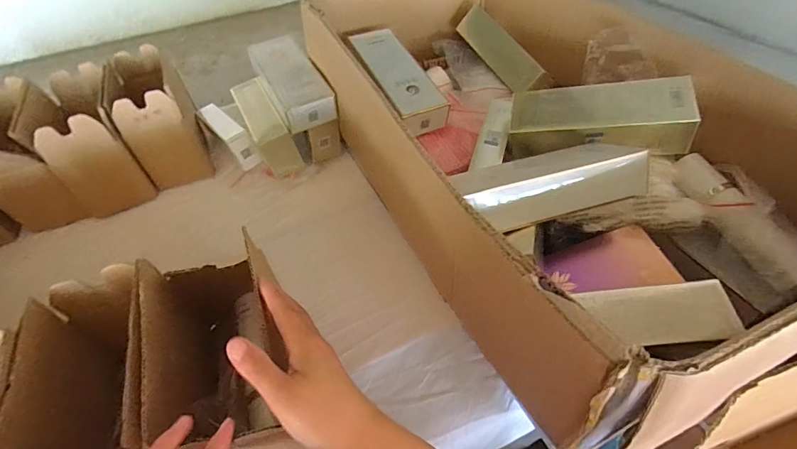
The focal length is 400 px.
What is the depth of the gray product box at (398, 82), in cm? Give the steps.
Opposite edges: (368, 31), (436, 129)
True span: about 19.3 cm
Apparent span = sqrt((436 - 368)^2 + (129 - 31)^2) = 119 px
Depth = focal length * true span / apparent span = 400 * 19.3 / 119 = 64.9 cm
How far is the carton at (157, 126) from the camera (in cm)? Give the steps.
Opposite edges: (119, 52), (186, 184)
True span: about 26.5 cm
Apparent span = sqrt((186 - 119)^2 + (184 - 52)^2) = 148 px
Depth = focal length * true span / apparent span = 400 * 26.5 / 148 = 71.6 cm
